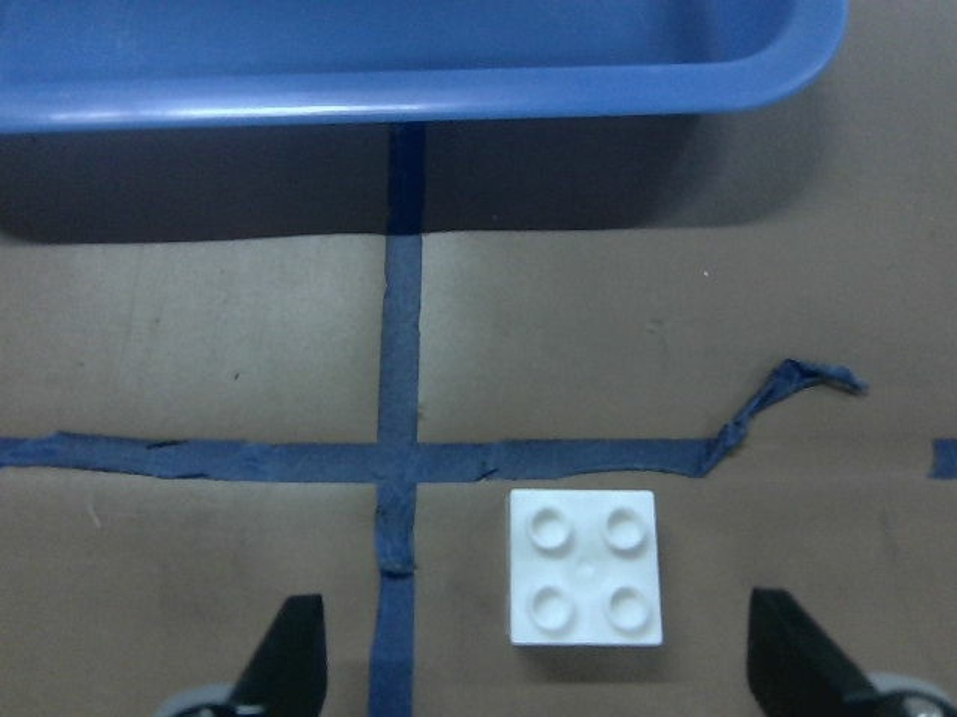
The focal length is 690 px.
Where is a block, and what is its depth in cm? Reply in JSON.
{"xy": [583, 545], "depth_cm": 15.1}
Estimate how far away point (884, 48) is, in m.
0.214
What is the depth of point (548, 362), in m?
0.183
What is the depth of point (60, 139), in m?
0.202
